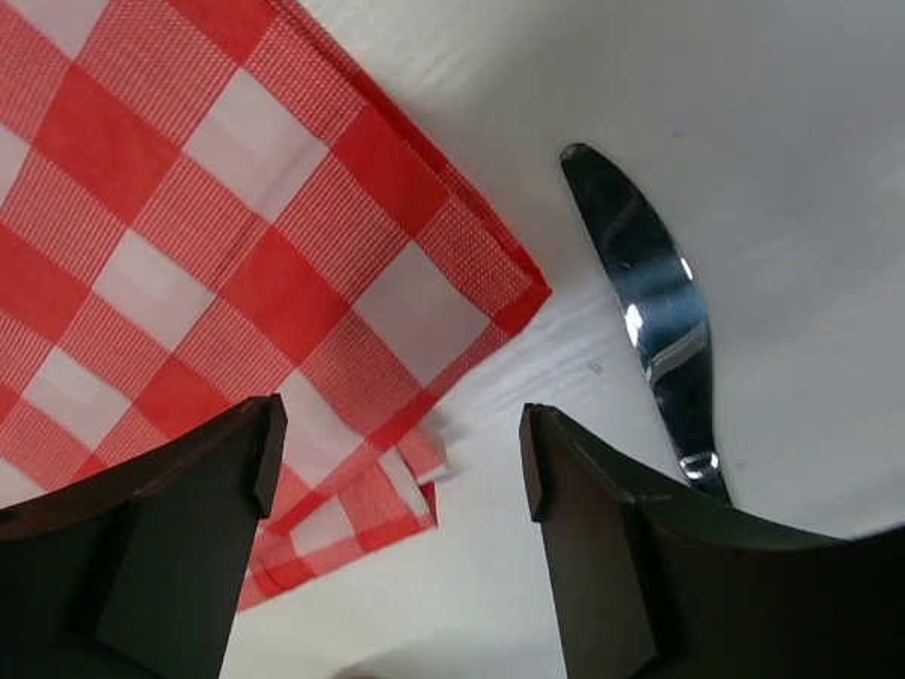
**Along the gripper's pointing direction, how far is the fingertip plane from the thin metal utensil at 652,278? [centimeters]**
4.2 centimeters

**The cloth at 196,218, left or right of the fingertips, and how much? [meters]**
0.059 meters left

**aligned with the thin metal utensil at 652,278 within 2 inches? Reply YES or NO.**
NO

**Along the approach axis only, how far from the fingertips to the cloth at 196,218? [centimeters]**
5.4 centimeters

